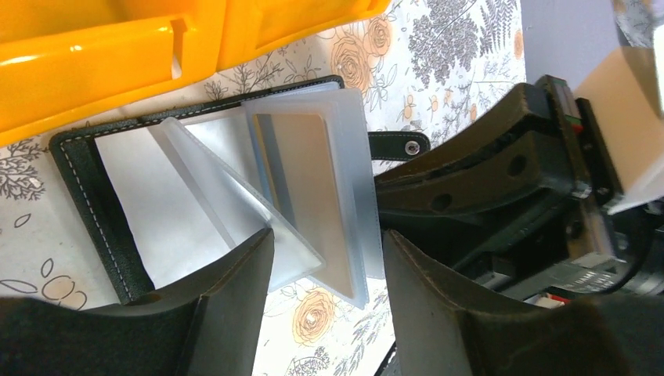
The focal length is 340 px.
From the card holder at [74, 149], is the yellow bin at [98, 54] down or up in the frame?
up

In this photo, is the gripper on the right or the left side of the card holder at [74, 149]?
right

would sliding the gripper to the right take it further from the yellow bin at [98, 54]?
Yes

